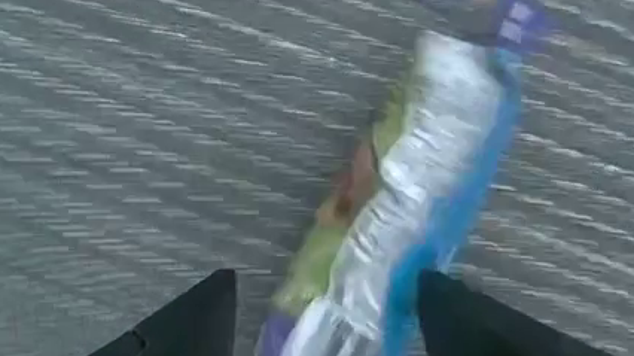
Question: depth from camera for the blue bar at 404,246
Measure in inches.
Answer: ~4.1 inches

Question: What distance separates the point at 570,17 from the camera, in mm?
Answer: ~117 millimetres

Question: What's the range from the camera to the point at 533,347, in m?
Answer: ~0.070 metres

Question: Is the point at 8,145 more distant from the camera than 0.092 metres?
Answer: yes

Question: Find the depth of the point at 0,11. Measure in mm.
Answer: ~116 millimetres

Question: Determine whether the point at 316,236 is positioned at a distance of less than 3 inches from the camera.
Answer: no

